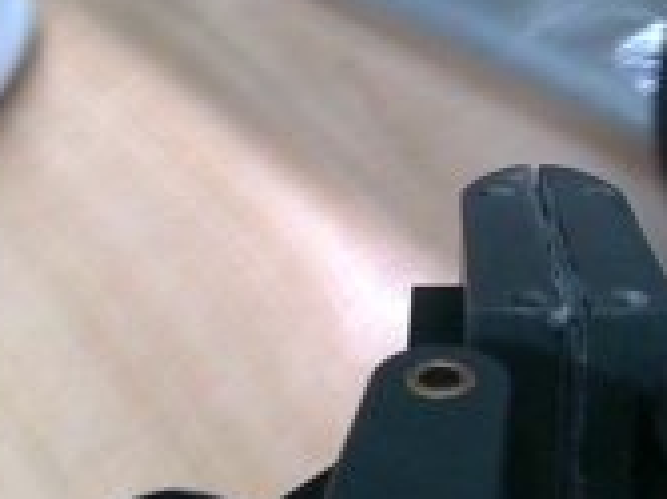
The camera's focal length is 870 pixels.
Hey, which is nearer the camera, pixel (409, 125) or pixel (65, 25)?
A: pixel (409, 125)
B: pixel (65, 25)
A
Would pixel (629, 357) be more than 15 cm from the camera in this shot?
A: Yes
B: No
B
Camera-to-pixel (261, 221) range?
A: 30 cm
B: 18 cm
B
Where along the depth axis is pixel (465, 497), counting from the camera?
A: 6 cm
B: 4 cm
A
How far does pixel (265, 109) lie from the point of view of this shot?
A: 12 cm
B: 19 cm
B
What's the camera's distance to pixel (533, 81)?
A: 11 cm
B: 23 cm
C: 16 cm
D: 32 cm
C
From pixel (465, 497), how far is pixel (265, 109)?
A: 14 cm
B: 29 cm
A
